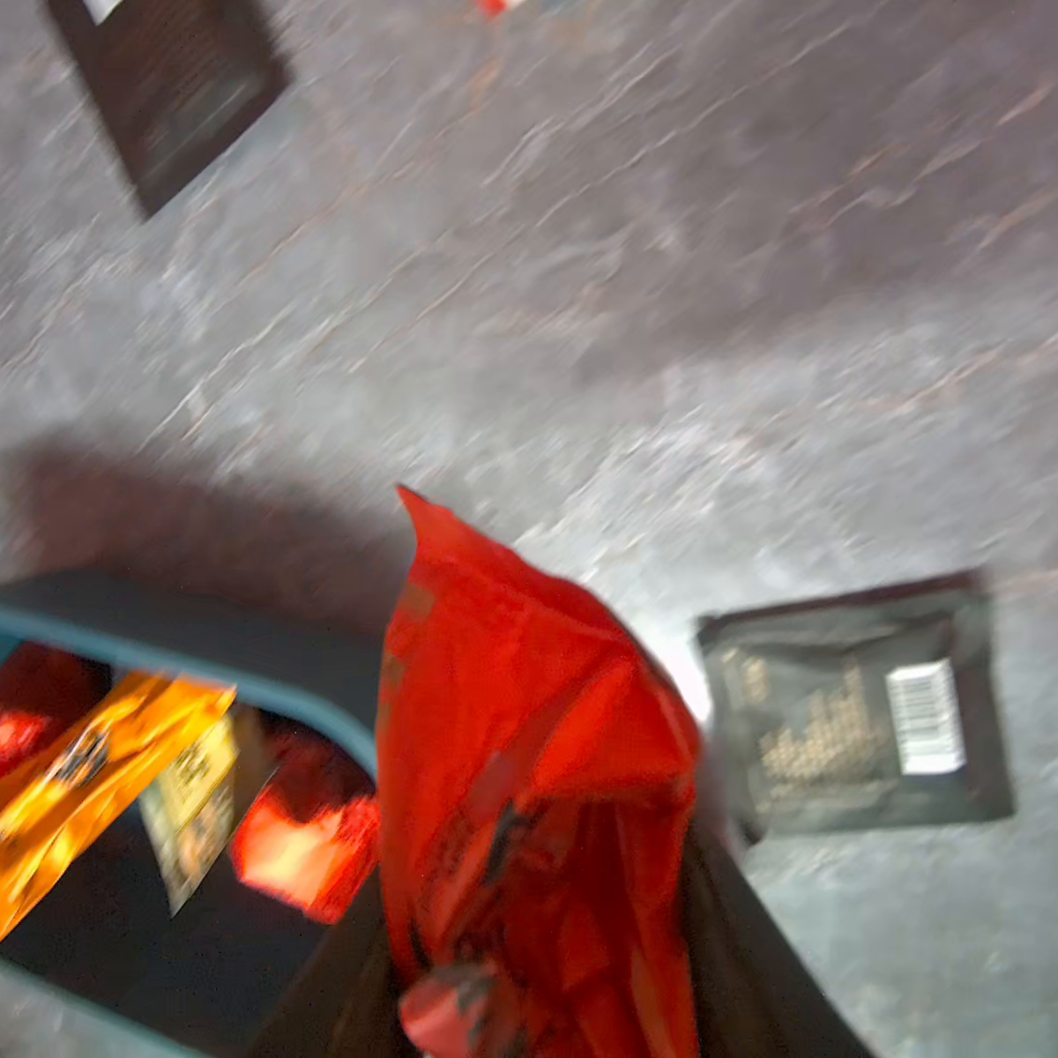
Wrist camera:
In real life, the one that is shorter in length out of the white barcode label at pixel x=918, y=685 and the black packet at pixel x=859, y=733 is the white barcode label.
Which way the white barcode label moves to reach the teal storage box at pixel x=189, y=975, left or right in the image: left.
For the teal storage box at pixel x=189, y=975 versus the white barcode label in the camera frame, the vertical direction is down.
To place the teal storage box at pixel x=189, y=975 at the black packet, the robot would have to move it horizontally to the right in the image.
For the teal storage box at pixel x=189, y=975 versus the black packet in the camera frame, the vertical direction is down.
